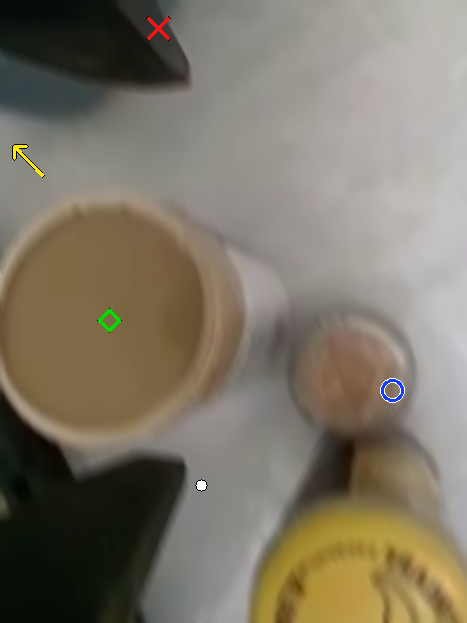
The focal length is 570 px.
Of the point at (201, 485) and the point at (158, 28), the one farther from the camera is the point at (201, 485).
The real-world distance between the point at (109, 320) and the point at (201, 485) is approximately 12 centimeters.
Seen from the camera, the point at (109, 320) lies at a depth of 14 centimeters.
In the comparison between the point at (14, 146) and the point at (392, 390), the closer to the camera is the point at (392, 390).
